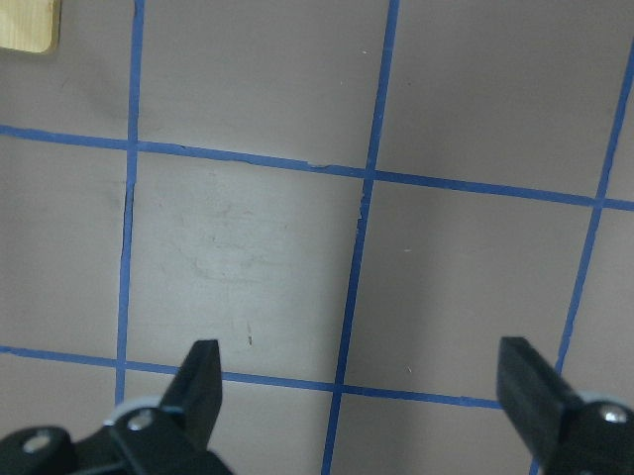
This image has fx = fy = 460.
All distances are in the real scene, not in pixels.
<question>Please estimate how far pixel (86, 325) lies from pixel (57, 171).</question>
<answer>Somewhere around 16.4cm.</answer>
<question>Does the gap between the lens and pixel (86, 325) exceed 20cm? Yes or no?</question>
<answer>Yes</answer>
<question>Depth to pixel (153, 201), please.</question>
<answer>I'd say 47.2cm.</answer>
